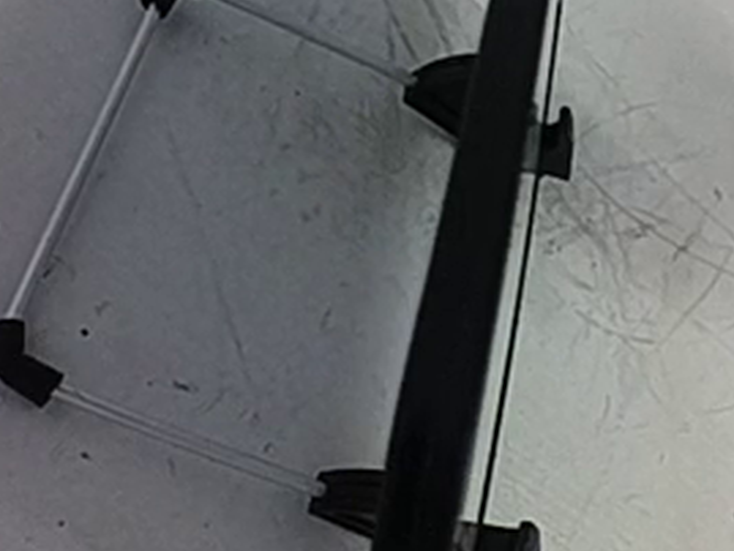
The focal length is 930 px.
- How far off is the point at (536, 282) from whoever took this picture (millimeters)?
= 349
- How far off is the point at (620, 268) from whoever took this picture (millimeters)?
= 376
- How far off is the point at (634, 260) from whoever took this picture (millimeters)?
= 382
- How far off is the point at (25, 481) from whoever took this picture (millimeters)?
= 230
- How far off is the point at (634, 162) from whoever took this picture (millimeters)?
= 409
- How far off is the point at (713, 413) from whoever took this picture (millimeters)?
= 371
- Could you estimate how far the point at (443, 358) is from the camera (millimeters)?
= 74
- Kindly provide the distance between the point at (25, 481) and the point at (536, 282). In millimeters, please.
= 201
